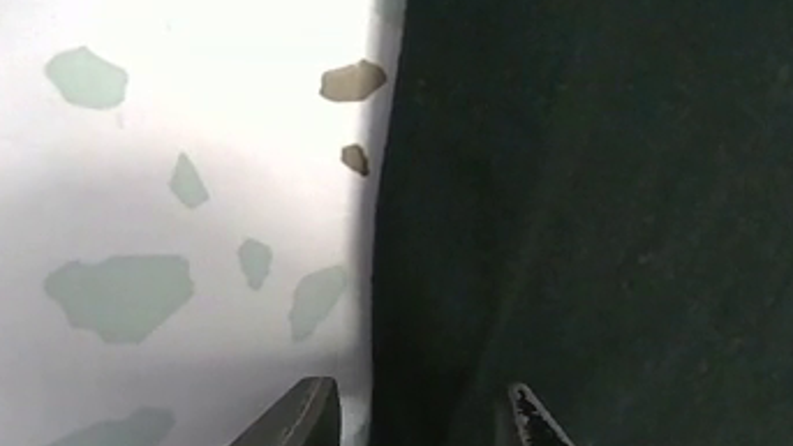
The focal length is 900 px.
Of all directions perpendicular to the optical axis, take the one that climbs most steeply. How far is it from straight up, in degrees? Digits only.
54
